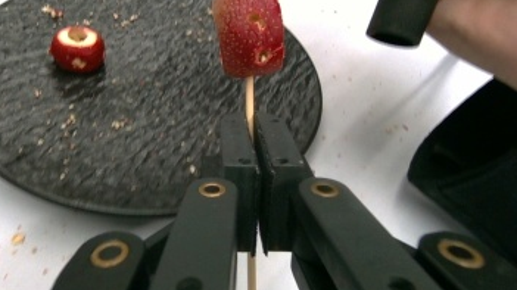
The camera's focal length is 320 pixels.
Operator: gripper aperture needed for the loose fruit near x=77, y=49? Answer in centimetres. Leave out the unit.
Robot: 3.0
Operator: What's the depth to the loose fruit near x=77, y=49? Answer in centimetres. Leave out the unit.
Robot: 18.0
